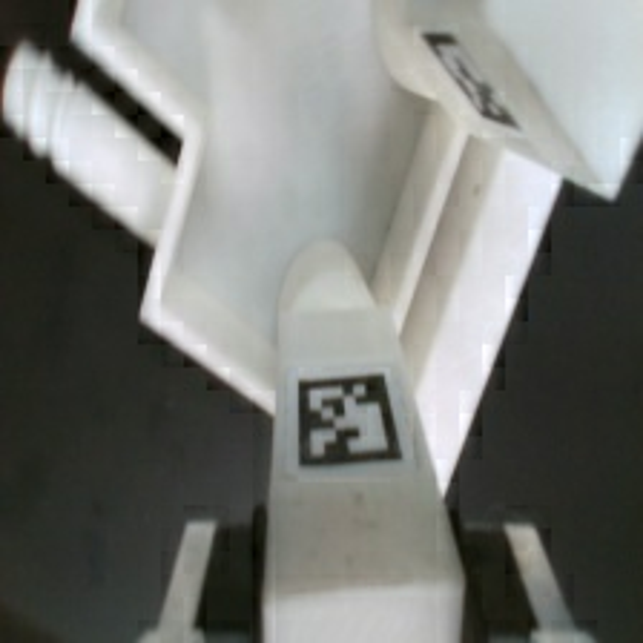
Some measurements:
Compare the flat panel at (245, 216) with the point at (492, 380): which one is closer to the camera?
the flat panel at (245, 216)

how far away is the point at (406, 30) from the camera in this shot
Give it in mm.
115 millimetres

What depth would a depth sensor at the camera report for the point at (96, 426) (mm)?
163 millimetres

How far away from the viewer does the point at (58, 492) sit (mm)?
165 millimetres

